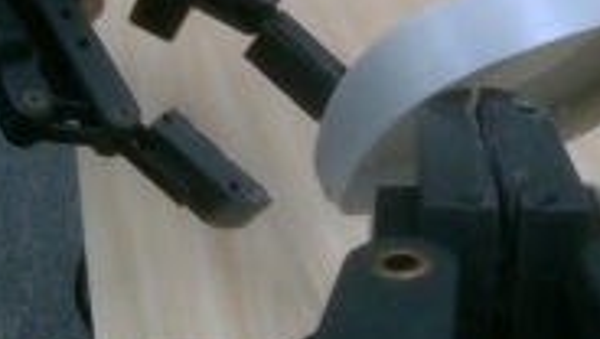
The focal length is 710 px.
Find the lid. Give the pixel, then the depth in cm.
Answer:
[536, 27], 11.1 cm

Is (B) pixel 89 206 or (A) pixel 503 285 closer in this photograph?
(A) pixel 503 285

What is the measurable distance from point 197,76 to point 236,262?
0.115 m

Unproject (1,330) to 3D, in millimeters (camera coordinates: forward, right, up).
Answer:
(1059, -396, -215)

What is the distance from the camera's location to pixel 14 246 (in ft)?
3.786

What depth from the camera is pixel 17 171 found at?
126.0cm

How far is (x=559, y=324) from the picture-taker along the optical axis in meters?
0.076

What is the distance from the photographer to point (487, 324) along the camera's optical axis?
7.8cm

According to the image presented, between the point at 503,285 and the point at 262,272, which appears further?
the point at 262,272

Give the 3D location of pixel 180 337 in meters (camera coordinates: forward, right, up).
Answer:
(0.265, -0.040, -0.058)

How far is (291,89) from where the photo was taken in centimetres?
25.5

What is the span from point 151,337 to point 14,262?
944 millimetres

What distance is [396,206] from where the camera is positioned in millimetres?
86

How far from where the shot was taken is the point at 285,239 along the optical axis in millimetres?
290

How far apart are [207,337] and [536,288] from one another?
201 mm

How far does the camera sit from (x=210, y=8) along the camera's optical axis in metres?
0.245

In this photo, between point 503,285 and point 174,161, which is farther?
point 174,161

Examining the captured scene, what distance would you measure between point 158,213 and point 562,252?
0.804 ft
